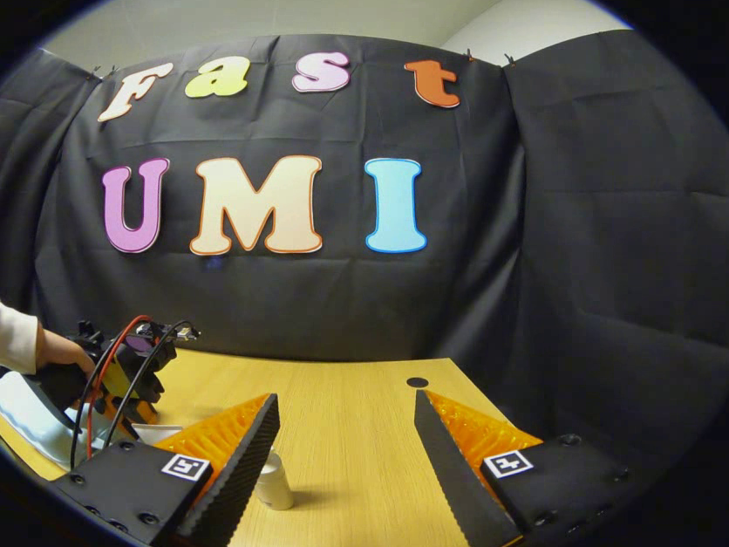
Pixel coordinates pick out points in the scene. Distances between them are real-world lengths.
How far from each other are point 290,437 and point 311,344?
0.359 metres

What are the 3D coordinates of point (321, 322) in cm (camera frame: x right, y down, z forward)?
(-11.7, 15.1, 74.5)

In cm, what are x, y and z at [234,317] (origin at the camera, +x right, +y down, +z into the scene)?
(-36.0, 14.0, 70.6)

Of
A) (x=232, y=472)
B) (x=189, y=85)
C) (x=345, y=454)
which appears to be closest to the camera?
(x=232, y=472)

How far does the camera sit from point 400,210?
759mm

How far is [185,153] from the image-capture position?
2.094 feet

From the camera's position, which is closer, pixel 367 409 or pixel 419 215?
pixel 367 409

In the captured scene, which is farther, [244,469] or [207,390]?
[207,390]

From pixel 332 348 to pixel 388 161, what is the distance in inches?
24.63

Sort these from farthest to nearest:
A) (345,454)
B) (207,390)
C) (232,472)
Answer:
(207,390) > (345,454) > (232,472)

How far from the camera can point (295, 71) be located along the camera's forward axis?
686 millimetres

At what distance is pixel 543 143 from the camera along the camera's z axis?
71.7 centimetres

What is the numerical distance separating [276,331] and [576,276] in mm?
882

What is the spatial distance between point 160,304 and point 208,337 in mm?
190

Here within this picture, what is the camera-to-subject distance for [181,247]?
2.163ft

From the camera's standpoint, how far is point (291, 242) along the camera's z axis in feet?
2.348

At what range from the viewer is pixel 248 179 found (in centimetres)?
68.6

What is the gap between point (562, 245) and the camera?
69.0 centimetres

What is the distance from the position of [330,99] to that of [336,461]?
103.1 cm

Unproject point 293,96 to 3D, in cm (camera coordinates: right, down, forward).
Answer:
(-21.4, -63.7, 69.5)

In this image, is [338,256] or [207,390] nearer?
[207,390]

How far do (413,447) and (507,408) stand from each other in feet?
2.009

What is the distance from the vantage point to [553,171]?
0.702m
